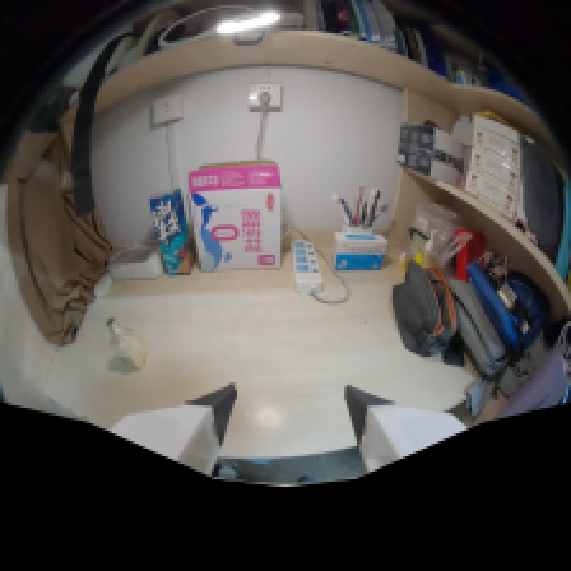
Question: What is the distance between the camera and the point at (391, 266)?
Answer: 0.641 m.

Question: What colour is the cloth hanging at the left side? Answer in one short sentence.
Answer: The cloth is brown.

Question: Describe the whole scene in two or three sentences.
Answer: A wide fisheye view shows a light wooden desk with shelves above it and to the right. Along the back are cartons, a power strip and a holder with pens, while bags and other items are packed on the right side. A small glass bottle stands on the left of the desk, and two gripper fingers reach in from the bottom.

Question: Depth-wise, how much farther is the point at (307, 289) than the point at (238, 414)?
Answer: 0.221 m.

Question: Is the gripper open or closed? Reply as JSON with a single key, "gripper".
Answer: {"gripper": "open"}

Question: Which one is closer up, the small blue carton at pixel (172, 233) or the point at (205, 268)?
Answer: The small blue carton at pixel (172, 233).

